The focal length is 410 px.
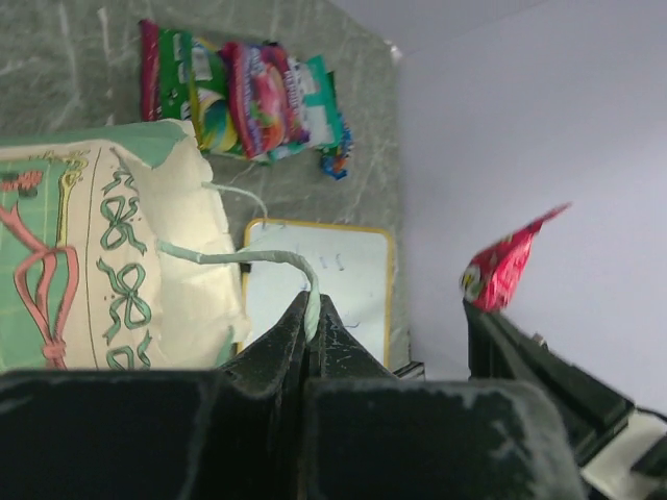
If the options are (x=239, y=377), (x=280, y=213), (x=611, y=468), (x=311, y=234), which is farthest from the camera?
(x=280, y=213)

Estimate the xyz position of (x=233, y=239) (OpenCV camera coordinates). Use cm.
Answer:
(-13.4, -1.9, 55.6)

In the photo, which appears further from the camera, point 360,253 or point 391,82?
point 391,82

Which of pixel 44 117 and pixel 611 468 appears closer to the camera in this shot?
pixel 611 468

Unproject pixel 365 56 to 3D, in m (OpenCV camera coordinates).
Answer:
(0.066, -0.392, 0.811)

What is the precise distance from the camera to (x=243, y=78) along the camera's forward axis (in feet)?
1.46

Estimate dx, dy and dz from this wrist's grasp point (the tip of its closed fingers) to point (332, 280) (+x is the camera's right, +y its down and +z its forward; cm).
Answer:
(-0.1, 2.0, 42.0)

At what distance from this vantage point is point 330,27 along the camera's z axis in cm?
73.0

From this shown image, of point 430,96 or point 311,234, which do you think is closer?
point 311,234

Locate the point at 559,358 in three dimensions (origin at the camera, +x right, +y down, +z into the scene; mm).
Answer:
(169, 79, 301)

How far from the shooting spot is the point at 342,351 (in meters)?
0.09

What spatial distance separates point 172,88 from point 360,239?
30.3 cm

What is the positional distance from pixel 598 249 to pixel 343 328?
0.76m

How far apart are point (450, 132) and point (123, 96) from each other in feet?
2.11

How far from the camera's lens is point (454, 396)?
3.3cm

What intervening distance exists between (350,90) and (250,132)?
0.37 metres

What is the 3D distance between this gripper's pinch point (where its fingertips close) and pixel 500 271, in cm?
16.2

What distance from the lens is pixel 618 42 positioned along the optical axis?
2.198 feet

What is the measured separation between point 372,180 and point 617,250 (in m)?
0.45

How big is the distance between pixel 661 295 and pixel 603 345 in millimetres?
123

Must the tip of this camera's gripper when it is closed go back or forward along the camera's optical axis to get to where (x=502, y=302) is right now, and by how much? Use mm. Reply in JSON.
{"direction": "forward", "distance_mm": 128}

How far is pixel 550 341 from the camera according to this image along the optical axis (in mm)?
768

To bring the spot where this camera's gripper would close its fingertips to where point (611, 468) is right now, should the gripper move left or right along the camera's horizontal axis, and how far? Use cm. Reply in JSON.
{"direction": "right", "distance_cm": 18.3}

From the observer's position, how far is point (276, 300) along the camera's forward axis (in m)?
0.54

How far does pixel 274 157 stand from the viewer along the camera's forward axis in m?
0.55

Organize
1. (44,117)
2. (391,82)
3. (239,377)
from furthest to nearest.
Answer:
(391,82) → (44,117) → (239,377)

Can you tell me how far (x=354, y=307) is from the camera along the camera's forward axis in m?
0.58
